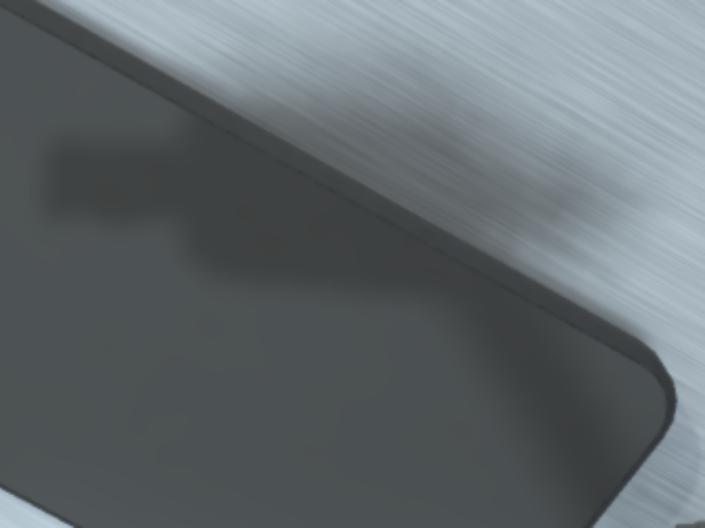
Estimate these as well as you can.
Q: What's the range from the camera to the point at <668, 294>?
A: 19.8 cm
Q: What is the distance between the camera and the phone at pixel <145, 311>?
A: 19.0 cm
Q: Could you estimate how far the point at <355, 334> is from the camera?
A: 19.1 cm
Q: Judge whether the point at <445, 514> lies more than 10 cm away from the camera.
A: Yes
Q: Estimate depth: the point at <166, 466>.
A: 19.8 cm
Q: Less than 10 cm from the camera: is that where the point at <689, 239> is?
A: No
